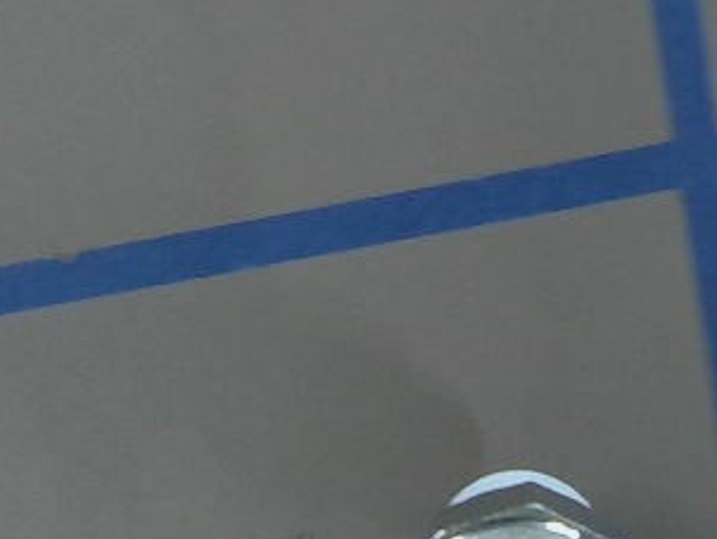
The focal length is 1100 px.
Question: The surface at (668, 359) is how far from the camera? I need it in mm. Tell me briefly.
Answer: The surface at (668, 359) lies at roughly 234 mm from the camera.

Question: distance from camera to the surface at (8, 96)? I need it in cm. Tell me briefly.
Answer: In this image, the depth of the surface at (8, 96) is roughly 23.4 cm.

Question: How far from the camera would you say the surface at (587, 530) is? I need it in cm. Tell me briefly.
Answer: The range from the camera to the surface at (587, 530) is 19.2 cm.

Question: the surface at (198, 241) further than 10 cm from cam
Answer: yes

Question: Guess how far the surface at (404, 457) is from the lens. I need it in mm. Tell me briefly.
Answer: Seen from the camera, the surface at (404, 457) lies at a depth of 240 mm.

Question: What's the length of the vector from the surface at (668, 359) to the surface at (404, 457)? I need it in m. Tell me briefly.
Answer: A string stretched from the surface at (668, 359) to the surface at (404, 457) would measure 0.060 m.

